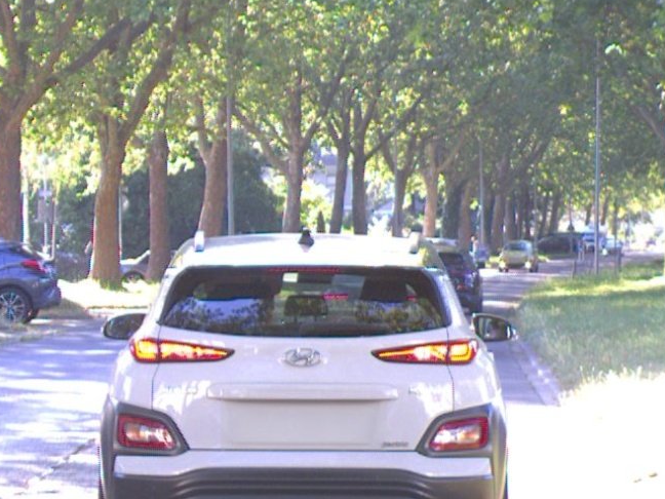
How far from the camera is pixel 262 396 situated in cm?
1448

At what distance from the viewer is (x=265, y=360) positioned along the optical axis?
1454cm

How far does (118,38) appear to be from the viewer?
248ft

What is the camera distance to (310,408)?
14284mm

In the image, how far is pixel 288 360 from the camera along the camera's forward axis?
47.7 feet

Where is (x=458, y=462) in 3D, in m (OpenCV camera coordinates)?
(0.52, 0.88, 14.55)

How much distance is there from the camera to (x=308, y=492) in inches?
568

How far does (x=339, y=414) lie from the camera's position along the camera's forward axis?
14.5 m

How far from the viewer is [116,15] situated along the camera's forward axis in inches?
2954

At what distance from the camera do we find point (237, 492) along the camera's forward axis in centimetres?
1445
